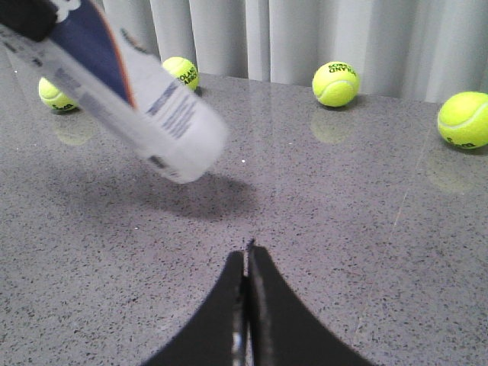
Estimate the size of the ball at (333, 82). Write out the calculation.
Real size ~ 6.8 cm
Edges: (319, 68), (351, 100)
Apparent size = sqrt((351 - 319)**2 + (100 - 68)**2) = 45 px
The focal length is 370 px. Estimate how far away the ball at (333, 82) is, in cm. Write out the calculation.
Distance from the camera = focal length * real size / apparent size = 370 * 6.8 / 45 = 55.9 cm
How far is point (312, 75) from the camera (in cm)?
67.8
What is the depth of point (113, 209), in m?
0.406
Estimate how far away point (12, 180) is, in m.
0.466
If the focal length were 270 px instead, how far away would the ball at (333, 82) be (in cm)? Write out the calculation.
Distance from the camera = focal length * real size / apparent size = 270 * 6.8 / 45 = 40.8 cm
